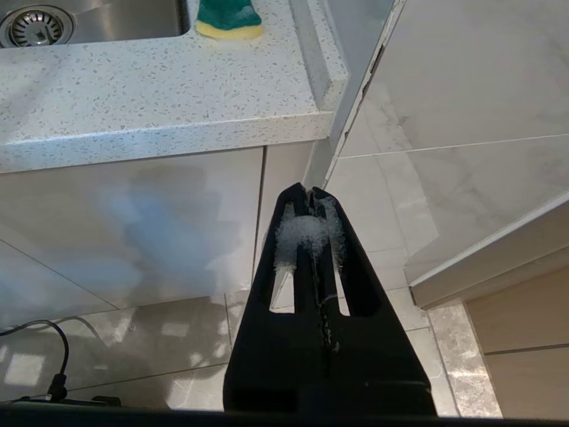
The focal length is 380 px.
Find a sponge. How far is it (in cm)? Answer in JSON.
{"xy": [228, 18], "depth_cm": 31.6}
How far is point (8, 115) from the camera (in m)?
0.288
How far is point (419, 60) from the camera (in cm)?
24.1
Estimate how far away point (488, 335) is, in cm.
94.2
